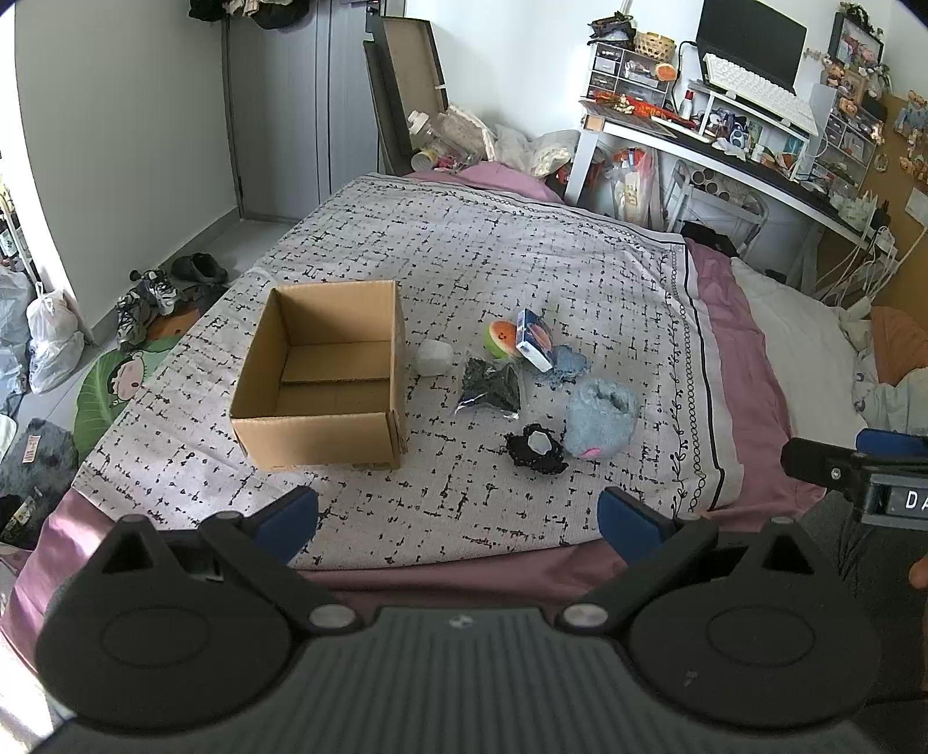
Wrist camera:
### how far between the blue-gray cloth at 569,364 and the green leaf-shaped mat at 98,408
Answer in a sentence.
My estimate is 1266mm.

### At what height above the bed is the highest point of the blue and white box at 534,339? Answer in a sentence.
Its top is 52mm up.

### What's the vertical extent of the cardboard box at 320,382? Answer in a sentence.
Its top is 89mm up.

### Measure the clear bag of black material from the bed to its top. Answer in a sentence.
It stands 36mm high.

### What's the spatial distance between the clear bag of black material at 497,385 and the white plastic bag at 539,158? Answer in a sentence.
The distance is about 821mm.

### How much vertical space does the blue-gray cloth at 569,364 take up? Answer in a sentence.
It's 21mm tall.

